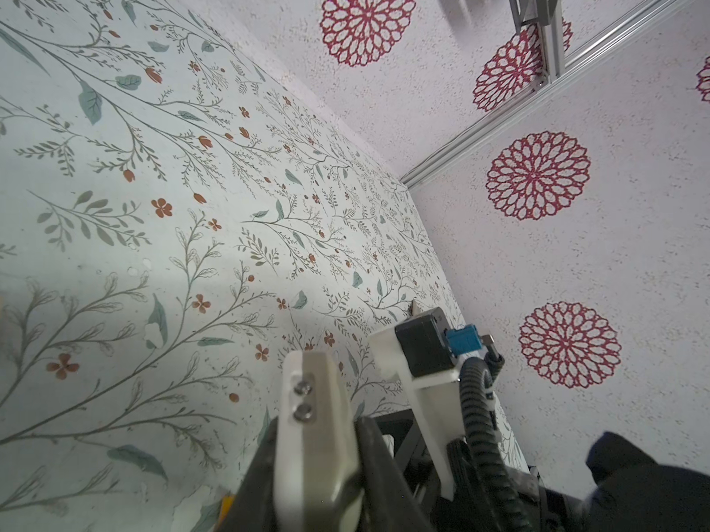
### i need the depth for the point at (578, 369)
A) 425 mm B) 691 mm
B

### What's the camera's distance to the point at (118, 237)?
A) 185 mm B) 104 mm
A

### camera to the point at (449, 514) distance pls
A) 169 mm B) 319 mm
A

### What's the camera depth reading for the point at (37, 75)?
A) 88 mm B) 184 mm
B

### What is the distance between the camera and the point at (646, 212)?
A) 2529 mm B) 670 mm C) 4913 mm D) 1302 mm
B

### How far is the point at (558, 80) away from the point at (518, 360)?
A) 961 mm B) 631 mm C) 414 mm
B

### What's the range from the camera to the point at (558, 80)?
A) 398 mm B) 768 mm C) 2857 mm D) 1482 mm
B

### What is the direct line distance between the point at (37, 75) and the point at (449, 514)?
A) 818 mm B) 3953 mm C) 1799 mm D) 372 mm
D

